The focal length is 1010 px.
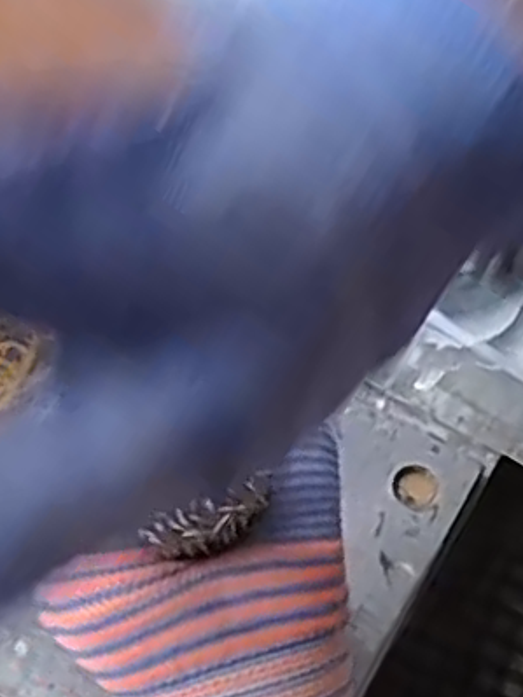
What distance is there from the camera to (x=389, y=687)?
546 mm

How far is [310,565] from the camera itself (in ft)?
0.874

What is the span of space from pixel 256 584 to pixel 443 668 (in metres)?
0.310

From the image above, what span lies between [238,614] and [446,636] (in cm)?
30.8

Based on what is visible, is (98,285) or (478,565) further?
(478,565)

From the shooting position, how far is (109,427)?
0.376 feet

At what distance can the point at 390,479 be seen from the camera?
45.3cm

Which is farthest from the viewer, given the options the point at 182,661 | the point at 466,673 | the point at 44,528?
the point at 466,673

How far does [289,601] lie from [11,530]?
0.169 metres

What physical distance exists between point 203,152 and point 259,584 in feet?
0.535

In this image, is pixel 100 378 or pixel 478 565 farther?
pixel 478 565

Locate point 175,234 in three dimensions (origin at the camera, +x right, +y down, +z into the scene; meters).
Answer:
(-0.010, -0.013, 0.122)

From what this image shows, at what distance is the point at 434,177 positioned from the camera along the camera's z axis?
15.8cm

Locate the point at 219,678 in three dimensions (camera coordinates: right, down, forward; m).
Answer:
(-0.011, 0.087, 0.260)

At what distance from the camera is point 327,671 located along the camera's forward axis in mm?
269

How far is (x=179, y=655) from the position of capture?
260 millimetres

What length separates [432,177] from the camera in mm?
158

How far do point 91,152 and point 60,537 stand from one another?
45 mm

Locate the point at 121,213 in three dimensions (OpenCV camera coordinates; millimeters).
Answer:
(-16, -16, 119)

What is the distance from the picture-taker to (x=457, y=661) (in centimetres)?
53.3

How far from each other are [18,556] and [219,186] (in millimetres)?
51

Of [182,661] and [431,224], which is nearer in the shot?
[431,224]

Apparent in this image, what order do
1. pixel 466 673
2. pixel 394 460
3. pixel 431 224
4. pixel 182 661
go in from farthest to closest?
pixel 466 673, pixel 394 460, pixel 182 661, pixel 431 224
